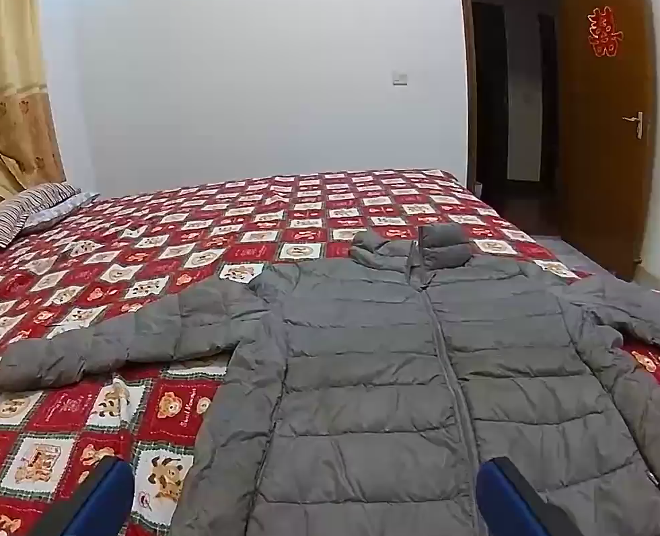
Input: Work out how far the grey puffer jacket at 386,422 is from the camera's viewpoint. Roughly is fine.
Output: 330 millimetres.
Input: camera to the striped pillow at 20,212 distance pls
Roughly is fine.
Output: 1239 millimetres.
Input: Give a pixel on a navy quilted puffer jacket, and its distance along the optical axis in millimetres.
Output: This photo doesn't show any navy quilted puffer jacket.
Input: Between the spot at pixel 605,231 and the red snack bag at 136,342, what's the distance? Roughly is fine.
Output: The camera can't see the red snack bag from here.
